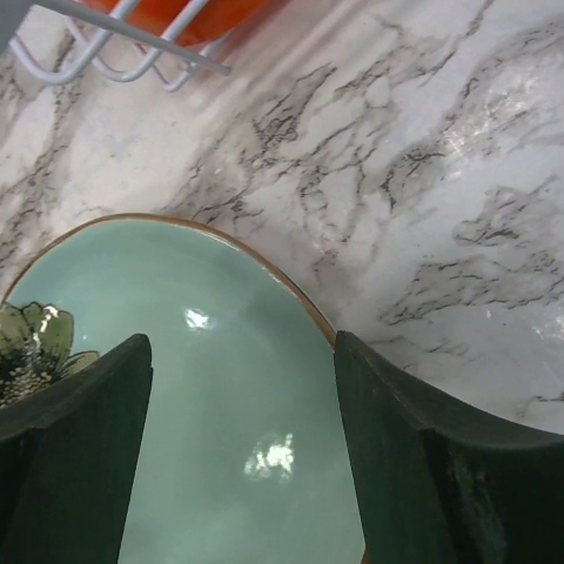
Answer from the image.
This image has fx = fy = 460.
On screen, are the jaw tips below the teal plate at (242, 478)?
nope
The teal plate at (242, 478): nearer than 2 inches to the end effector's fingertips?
nope
